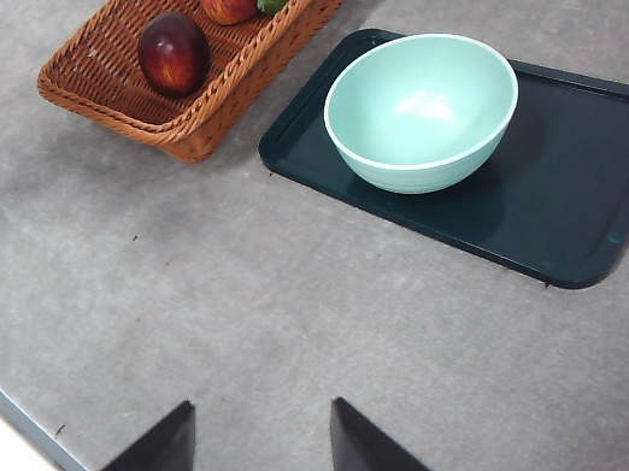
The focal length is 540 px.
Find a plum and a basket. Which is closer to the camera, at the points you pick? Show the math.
Plum: at (175, 53), depth: about 45.8 cm
Basket: at (210, 115), depth: about 41.2 cm
Depths: 41.2 < 45.8
Closer: basket
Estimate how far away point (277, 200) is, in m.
0.422
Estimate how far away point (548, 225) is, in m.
0.344
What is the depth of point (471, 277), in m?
0.345
